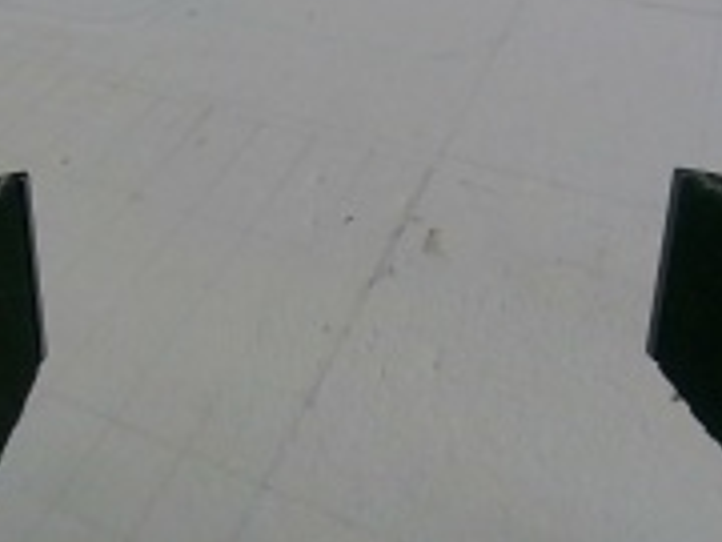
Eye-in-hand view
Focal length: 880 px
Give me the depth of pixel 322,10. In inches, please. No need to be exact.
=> About 13 in from the camera.
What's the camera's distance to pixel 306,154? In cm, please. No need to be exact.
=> Roughly 28 cm.
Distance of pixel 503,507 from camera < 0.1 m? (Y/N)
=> N
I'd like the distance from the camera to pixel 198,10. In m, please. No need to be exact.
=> Somewhere near 0.34 m.
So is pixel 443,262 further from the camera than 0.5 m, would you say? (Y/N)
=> N
